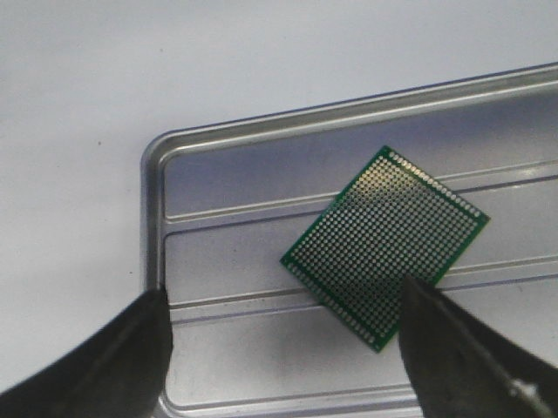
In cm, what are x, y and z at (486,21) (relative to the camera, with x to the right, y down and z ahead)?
(11.7, -9.9, 24.1)

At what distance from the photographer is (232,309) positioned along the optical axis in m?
0.204

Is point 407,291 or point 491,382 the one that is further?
point 407,291

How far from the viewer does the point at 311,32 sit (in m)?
0.257

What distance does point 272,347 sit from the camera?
195 mm

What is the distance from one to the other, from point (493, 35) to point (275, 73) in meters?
0.121

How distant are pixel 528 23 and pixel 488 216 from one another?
11.6 centimetres

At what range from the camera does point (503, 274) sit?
0.191m

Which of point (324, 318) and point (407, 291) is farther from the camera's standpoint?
point (324, 318)

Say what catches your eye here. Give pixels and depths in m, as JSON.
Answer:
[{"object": "green circuit board", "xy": [384, 245], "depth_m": 0.204}, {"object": "grey ridged tray", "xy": [227, 138], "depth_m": 0.236}]

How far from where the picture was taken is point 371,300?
0.642ft

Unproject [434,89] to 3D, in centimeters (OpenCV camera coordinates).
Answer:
(8.1, -5.6, 22.1)

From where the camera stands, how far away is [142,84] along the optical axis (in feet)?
0.860

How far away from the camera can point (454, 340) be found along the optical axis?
0.276 ft

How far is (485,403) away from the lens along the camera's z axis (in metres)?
0.073

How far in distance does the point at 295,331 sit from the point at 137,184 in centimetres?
11.8

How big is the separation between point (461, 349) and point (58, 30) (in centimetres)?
30.8

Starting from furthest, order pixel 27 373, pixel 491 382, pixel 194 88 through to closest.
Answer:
1. pixel 194 88
2. pixel 27 373
3. pixel 491 382
